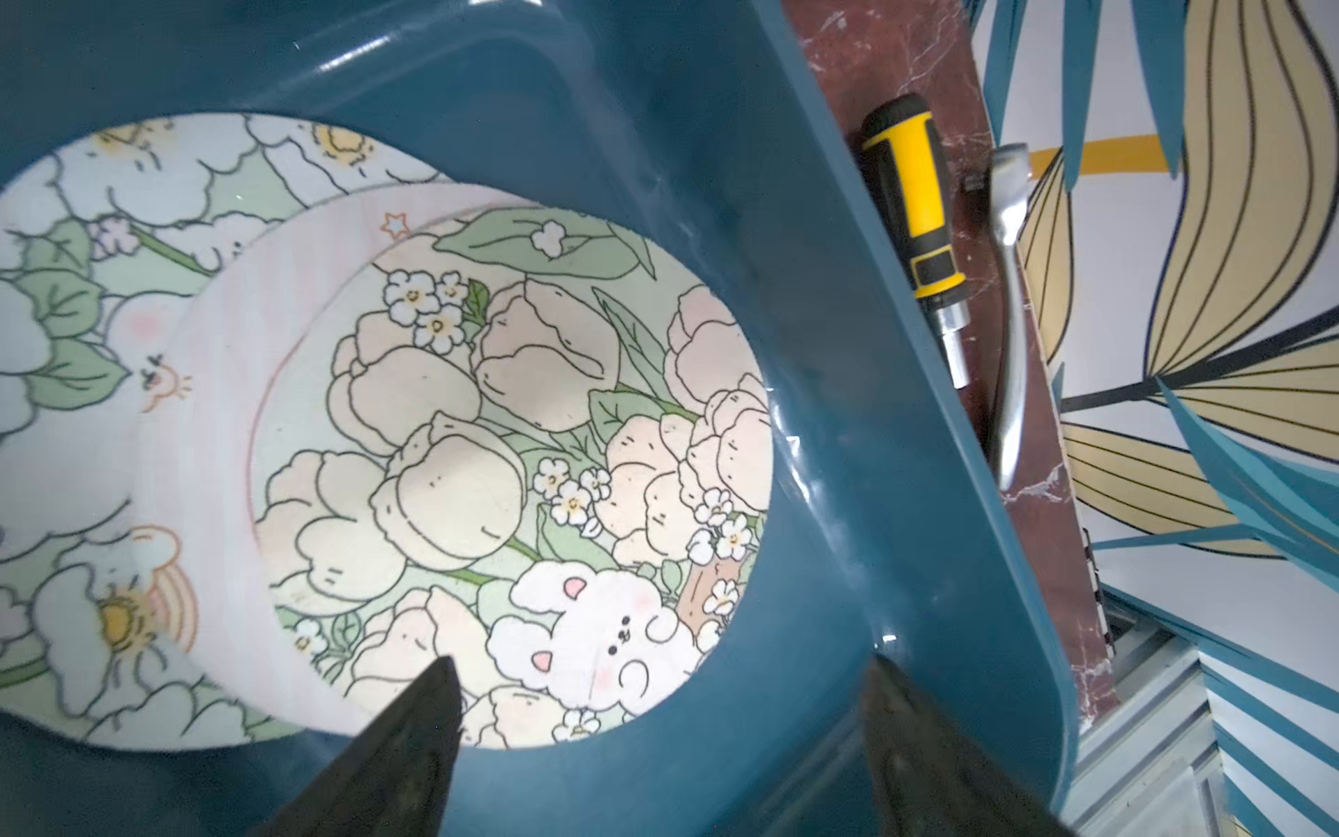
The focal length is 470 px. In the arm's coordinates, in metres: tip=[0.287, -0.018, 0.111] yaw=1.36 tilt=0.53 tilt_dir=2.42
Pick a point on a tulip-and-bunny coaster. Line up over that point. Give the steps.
Tulip-and-bunny coaster: pixel (522, 464)
Spot straight below the gripper: (601, 558)
Offset right in the image ≈ -0.028 m
Offset up in the image ≈ 0.033 m
Image right, in the arm's axes = (cos(yaw), sin(yaw)) = (cos(1.36), sin(1.36)) = (0.209, 0.978)
Image up, in the arm's axes = (-sin(yaw), cos(yaw)) = (-0.978, 0.209)
Move = offset right · image right + offset up · image up = -0.028 · (0.209, 0.978) + 0.033 · (-0.978, 0.209) = (-0.038, -0.020) m
New position = tip + move = (0.287, -0.018) + (-0.038, -0.020) = (0.249, -0.038) m
Length of the move = √((-0.038)² + (-0.020)²) = 0.043 m
Lined up before moving (within 0.02 m)? 0.043 ≥ 0.02, so no
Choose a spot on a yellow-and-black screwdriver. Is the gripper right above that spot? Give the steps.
Yellow-and-black screwdriver: pixel (916, 217)
Spot straight below the gripper: (601, 558)
Offset right in the image ≈ 0.127 m
Offset up in the image ≈ 0.124 m
Image right, in the arm's axes = (cos(yaw), sin(yaw)) = (cos(1.36), sin(1.36)) = (0.209, 0.978)
Image up, in the arm's axes = (-sin(yaw), cos(yaw)) = (-0.978, 0.209)
Move = offset right · image right + offset up · image up = 0.127 · (0.209, 0.978) + 0.124 · (-0.978, 0.209) = (-0.095, 0.150) m
New position = tip + move = (0.287, -0.018) + (-0.095, 0.150) = (0.192, 0.132) m
Length of the move = √((-0.095)² + 0.150²) = 0.178 m
Lined up (within 0.02 m)? 0.178 ≥ 0.02, so no
